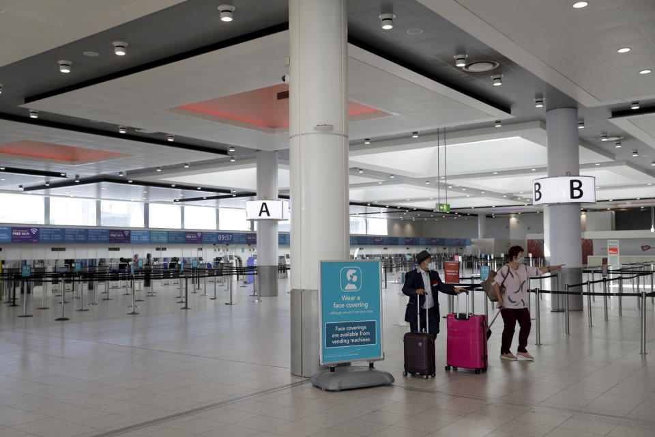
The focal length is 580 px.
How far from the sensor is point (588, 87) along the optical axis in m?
12.6

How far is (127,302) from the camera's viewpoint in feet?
63.6

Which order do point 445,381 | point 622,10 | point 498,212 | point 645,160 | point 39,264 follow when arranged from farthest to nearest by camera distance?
point 498,212 → point 39,264 → point 645,160 → point 622,10 → point 445,381

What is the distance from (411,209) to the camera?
150 feet

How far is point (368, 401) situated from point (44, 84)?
33.7 feet

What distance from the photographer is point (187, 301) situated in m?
18.5

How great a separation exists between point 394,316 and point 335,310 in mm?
7630

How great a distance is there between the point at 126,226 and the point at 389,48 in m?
28.9

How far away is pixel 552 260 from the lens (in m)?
15.5

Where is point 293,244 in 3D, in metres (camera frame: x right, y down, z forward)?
(-0.45, 0.34, 7.58)

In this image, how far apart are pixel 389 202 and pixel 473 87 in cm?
2601

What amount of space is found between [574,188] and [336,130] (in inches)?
373

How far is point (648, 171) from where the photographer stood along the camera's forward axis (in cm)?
2652

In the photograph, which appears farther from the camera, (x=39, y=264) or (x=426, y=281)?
(x=39, y=264)

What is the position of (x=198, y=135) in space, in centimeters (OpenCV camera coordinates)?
(-375, -240, 1670)

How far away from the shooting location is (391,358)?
8.66m

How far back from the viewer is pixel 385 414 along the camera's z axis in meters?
5.59

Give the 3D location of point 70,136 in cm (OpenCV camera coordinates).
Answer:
(-746, -237, 1672)

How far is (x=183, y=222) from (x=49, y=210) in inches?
368

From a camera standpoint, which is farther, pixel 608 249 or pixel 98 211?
pixel 98 211

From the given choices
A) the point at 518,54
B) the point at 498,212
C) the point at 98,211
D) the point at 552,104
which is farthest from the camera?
the point at 498,212

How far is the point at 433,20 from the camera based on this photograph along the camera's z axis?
942cm

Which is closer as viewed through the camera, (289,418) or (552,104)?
(289,418)
